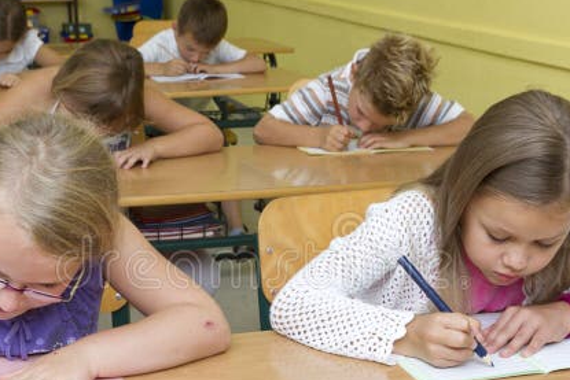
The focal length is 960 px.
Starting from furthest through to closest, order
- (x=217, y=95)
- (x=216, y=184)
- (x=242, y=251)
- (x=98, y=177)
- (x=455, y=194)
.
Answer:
1. (x=217, y=95)
2. (x=242, y=251)
3. (x=216, y=184)
4. (x=455, y=194)
5. (x=98, y=177)

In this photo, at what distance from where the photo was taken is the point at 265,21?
652 cm

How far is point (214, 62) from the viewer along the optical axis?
4501mm

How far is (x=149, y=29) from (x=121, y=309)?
285 cm

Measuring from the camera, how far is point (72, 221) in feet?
3.82

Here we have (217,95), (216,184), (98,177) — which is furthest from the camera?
(217,95)

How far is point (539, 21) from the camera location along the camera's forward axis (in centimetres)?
347

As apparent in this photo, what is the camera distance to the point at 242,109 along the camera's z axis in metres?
4.18

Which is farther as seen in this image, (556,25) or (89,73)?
(556,25)

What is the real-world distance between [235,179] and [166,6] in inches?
265

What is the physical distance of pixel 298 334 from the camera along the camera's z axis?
4.47ft

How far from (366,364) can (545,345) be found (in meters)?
0.28

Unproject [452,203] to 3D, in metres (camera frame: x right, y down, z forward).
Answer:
(0.26, 0.02, 1.50)

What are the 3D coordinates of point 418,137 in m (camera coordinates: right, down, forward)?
(0.39, -0.15, 2.85)

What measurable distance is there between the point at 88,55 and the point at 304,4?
11.2 ft

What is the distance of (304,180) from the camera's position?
7.95ft

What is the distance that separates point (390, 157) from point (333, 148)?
0.57 ft

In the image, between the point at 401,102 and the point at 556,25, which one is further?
the point at 556,25

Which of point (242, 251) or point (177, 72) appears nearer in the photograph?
point (242, 251)

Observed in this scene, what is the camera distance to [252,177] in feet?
8.09

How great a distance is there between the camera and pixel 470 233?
1.49m

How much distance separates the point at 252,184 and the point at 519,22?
1.65 meters

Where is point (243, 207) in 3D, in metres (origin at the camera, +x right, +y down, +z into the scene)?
(-0.19, 0.08, 4.30)
